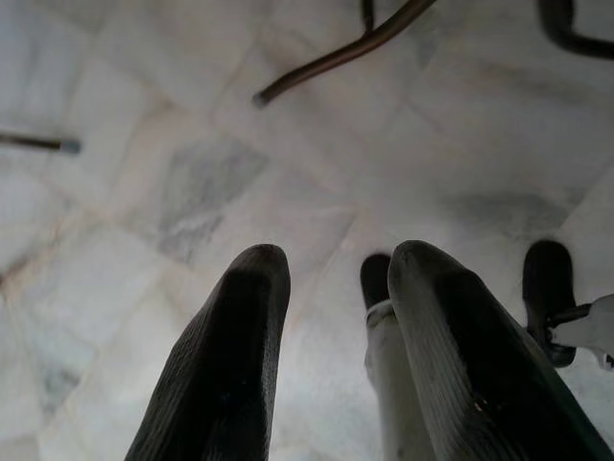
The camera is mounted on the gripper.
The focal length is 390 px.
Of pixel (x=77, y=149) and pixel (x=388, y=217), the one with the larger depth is pixel (x=77, y=149).
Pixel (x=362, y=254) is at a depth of 66.5 cm.
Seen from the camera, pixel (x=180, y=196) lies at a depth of 72.1 cm.
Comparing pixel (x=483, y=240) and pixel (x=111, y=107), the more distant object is pixel (x=111, y=107).
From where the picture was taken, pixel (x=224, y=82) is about 72.8 cm away.
